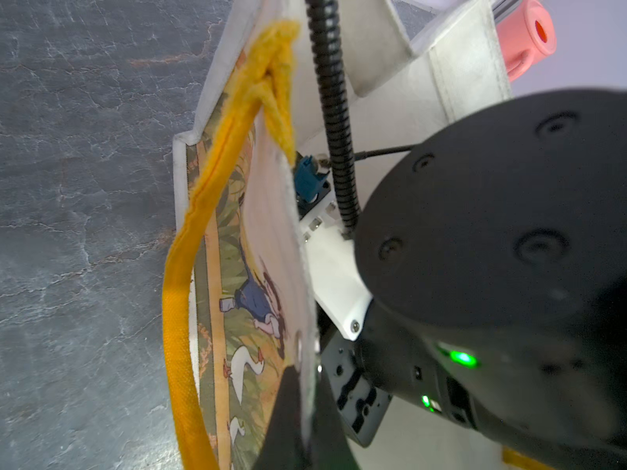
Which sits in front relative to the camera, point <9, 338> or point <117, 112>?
point <9, 338>
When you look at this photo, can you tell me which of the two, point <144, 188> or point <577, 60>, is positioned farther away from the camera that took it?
point <577, 60>
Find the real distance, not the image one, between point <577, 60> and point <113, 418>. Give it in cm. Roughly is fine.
87
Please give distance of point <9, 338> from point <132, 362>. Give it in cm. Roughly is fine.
9
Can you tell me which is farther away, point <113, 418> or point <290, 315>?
point <113, 418>
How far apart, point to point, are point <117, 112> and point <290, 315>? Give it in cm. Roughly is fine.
27
